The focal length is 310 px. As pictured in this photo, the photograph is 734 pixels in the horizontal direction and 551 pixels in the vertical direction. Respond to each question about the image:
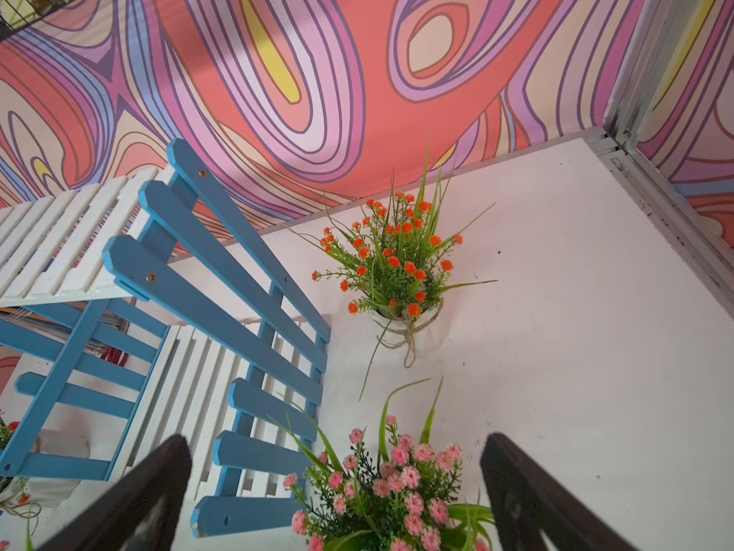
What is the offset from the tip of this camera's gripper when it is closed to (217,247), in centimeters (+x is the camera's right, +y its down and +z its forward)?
(-10.5, -7.0, 12.7)

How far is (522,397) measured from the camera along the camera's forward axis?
0.338 m

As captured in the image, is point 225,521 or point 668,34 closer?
point 225,521

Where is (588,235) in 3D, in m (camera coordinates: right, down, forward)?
(0.275, -0.047, 0.414)

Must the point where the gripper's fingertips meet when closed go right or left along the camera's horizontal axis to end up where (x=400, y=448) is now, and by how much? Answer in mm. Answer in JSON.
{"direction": "right", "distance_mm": 29}

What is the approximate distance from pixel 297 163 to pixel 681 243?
0.525m

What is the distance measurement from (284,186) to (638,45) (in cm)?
53.2

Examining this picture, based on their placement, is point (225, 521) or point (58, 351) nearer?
point (225, 521)

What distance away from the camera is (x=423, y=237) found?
0.953 feet

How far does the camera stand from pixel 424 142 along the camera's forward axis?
0.516 m

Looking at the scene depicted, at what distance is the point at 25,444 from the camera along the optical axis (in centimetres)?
30.3

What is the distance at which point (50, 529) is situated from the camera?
386 mm

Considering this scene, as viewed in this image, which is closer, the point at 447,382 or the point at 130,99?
the point at 447,382

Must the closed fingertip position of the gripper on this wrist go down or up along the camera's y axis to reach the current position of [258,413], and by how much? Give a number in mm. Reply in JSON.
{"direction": "down", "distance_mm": 61}

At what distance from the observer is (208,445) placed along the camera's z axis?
37.6cm

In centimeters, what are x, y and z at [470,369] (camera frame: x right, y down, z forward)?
(11.6, 10.0, 36.4)

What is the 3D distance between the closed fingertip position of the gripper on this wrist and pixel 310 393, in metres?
0.282

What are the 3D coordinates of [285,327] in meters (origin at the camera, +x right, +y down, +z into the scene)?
(-0.086, 0.050, 0.314)

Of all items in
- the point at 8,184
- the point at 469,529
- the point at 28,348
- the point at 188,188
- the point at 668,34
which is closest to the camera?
the point at 469,529

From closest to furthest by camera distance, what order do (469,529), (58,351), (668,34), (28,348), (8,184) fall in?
(469,529) < (28,348) < (58,351) < (668,34) < (8,184)

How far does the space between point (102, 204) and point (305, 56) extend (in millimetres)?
315

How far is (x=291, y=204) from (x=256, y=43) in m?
0.249

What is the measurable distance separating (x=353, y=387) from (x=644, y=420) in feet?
0.929

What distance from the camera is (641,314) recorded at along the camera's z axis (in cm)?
35.3

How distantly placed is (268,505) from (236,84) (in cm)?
47.9

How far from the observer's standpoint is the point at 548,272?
1.317 ft

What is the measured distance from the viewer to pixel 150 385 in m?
0.443
